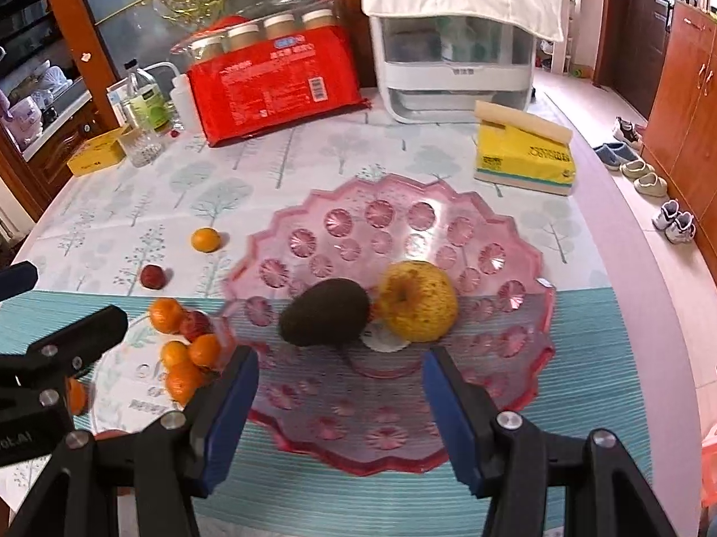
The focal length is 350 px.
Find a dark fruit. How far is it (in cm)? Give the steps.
Position in the image: (331, 312)
Edge pixels: (281, 314), (369, 310)
Size in the image = sqrt((369 - 281)^2 + (314 - 310)^2) = 88 px
Real size ≈ 7.3 cm
Distance = focal length * real size / size in the image = 350 * 7.3 / 88 = 29.0 cm
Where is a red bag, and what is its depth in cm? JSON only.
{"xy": [274, 82], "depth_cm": 51.7}
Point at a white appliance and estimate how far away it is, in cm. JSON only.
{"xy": [475, 5], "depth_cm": 33.2}
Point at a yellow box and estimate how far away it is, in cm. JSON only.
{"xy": [101, 151], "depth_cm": 62.6}
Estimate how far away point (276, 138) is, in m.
0.565
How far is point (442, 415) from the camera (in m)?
0.086
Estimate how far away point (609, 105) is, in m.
1.877
